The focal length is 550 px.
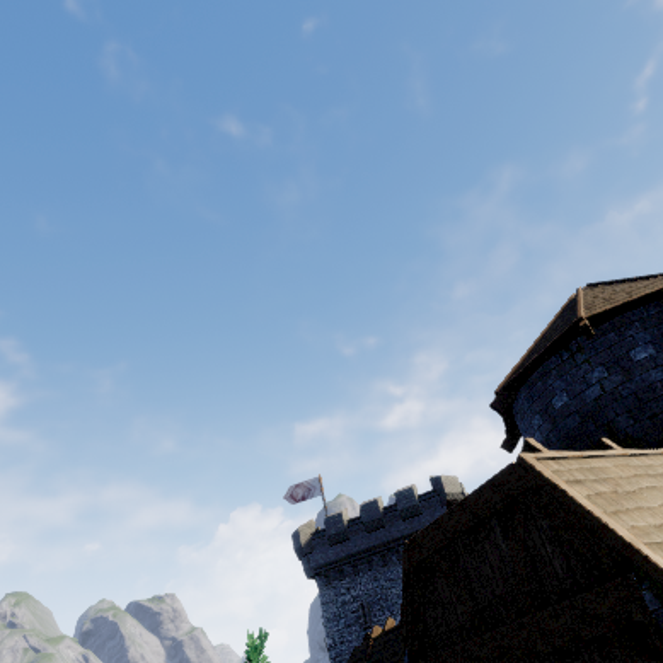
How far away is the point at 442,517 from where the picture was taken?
757cm

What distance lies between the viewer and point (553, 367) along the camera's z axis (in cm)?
1009

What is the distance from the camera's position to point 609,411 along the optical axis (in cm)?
895

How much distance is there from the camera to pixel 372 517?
34.8m

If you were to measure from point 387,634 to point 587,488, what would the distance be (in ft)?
43.8

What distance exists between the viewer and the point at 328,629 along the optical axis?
33.4 meters

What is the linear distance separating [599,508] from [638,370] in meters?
4.37

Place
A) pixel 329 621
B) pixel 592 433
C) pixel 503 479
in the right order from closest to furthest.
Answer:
pixel 503 479 < pixel 592 433 < pixel 329 621

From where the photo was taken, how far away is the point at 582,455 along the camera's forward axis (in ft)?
21.8

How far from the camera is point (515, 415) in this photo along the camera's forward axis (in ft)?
37.9

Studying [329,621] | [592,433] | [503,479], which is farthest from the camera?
[329,621]

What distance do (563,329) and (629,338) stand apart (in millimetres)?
1242

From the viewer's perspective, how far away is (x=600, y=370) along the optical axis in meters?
9.27

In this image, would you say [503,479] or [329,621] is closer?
[503,479]

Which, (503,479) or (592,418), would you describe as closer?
(503,479)

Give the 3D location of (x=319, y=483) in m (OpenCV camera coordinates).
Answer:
(-0.66, 11.24, 39.81)

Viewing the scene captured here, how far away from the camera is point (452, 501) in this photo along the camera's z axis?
8467mm

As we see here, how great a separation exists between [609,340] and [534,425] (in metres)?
2.32

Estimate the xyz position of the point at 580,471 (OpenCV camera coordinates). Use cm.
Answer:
(305, 172, 630)

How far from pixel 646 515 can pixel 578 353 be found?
4.59 meters

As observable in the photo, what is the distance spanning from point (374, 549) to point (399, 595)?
3152mm

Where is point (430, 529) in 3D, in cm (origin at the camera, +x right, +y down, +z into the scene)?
(149, 293, 780)

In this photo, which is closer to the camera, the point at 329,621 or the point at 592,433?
the point at 592,433
